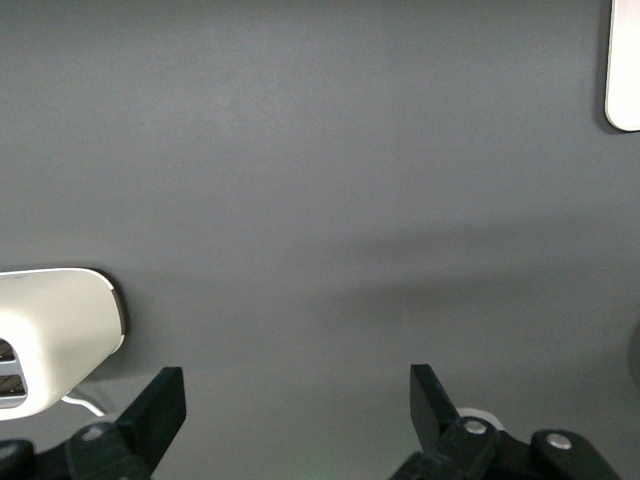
Camera-to-spot at (41, 80) range? Roughly is fine.
=> It's 488 mm away.
Depth reading at the spot at (299, 141)? Roughly is fine.
=> About 504 mm from the camera.
Estimate depth: the spot at (608, 278). Roughly is fine.
=> Depth: 545 mm.
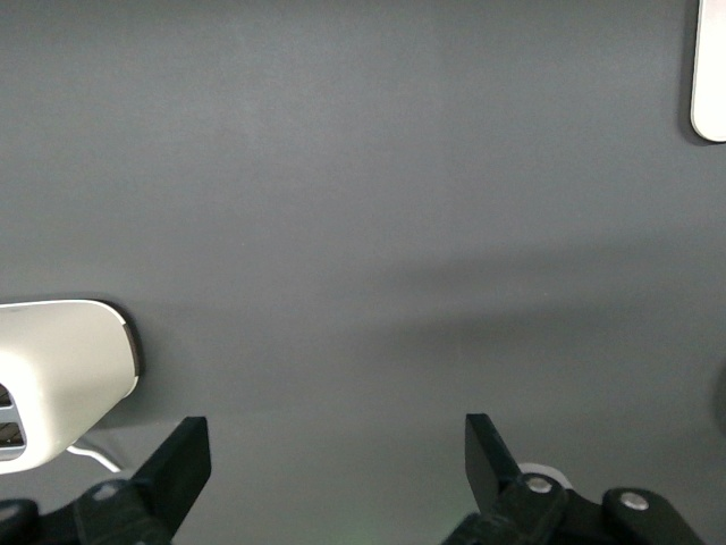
Camera-to-spot at (228, 21) range? Roughly is fine.
=> It's 462 mm away.
Depth reading at the spot at (520, 170)? Roughly is fine.
=> About 500 mm from the camera.
Estimate depth: the spot at (565, 57). Roughly is fine.
=> Depth: 469 mm.
